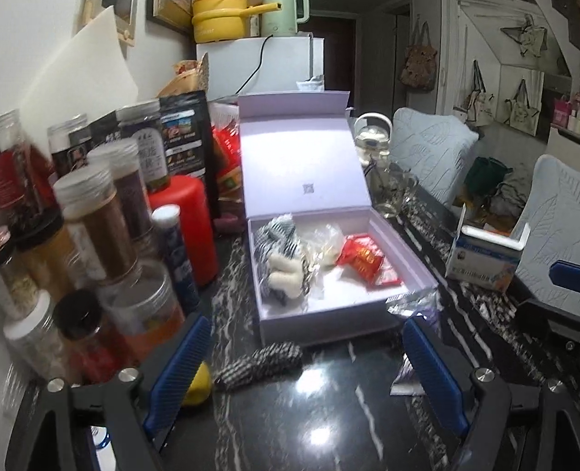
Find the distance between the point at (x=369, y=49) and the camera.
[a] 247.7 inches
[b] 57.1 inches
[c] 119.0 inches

[c] 119.0 inches

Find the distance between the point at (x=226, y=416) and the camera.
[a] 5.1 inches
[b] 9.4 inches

[b] 9.4 inches

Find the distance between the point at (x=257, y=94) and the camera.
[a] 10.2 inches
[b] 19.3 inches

[b] 19.3 inches

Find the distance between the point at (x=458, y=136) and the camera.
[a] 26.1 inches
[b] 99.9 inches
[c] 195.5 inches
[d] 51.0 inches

[a] 26.1 inches

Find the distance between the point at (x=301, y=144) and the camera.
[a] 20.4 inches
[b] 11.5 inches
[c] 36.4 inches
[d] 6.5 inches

[a] 20.4 inches

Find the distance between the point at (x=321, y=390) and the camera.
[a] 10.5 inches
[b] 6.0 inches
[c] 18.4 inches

[a] 10.5 inches

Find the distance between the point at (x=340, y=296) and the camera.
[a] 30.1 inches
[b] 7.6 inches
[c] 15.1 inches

[c] 15.1 inches

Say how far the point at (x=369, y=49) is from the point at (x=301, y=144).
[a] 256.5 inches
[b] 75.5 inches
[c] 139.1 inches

[c] 139.1 inches

